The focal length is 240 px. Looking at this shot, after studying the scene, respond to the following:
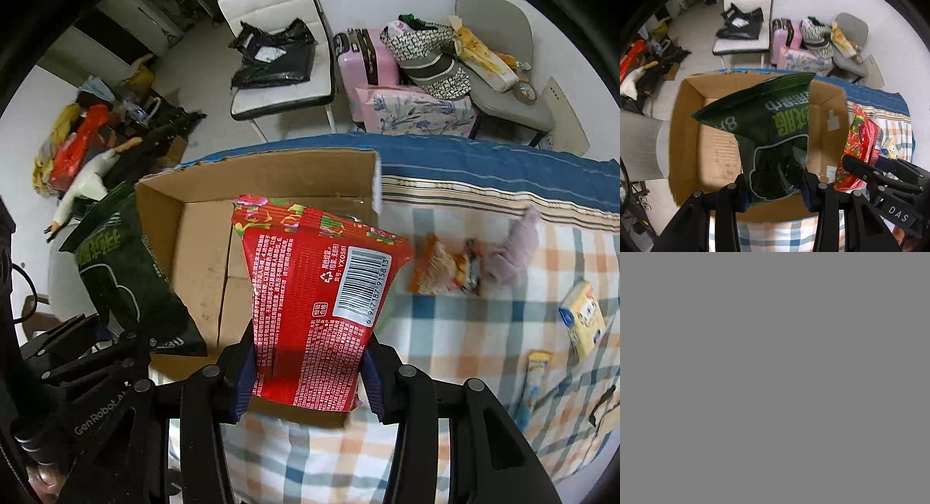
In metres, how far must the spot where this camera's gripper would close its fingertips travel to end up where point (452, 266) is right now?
0.174

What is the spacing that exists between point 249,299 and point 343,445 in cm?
24.3

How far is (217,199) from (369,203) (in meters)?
0.227

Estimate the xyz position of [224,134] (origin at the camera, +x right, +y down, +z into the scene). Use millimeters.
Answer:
(-556, -853, 1353)

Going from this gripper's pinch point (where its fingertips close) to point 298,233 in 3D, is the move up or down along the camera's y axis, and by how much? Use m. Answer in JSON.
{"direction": "up", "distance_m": 0.048}

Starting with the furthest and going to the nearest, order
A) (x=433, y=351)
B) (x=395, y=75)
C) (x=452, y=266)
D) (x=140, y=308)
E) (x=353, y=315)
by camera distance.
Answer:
(x=395, y=75), (x=433, y=351), (x=452, y=266), (x=140, y=308), (x=353, y=315)

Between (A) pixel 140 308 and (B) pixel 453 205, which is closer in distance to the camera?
(A) pixel 140 308

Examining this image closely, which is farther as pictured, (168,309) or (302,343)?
(168,309)

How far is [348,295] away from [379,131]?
3.407 ft

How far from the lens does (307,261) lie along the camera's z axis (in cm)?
8.8

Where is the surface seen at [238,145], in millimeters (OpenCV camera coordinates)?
(-430, -727, 1300)

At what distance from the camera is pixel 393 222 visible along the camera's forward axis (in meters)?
0.285

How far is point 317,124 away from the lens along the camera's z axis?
1.154m

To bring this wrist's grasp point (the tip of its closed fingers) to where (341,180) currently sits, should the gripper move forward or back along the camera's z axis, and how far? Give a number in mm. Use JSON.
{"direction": "forward", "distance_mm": 127}

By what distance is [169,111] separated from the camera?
4.238ft

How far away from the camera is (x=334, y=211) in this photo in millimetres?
298

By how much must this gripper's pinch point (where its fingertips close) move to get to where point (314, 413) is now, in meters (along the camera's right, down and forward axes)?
(0.005, 0.101, 0.059)

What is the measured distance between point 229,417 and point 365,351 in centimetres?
6.0

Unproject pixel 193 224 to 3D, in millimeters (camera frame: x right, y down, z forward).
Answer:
(-191, -66, 360)

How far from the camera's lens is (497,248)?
0.224 meters

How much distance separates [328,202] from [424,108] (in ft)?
2.501

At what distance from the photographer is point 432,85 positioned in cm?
60.4

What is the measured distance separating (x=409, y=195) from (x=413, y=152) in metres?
0.073

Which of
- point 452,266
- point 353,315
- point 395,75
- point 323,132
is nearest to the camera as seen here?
point 353,315

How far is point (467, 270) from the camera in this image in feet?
0.695

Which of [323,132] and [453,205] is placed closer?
[453,205]

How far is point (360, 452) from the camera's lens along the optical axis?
0.799ft
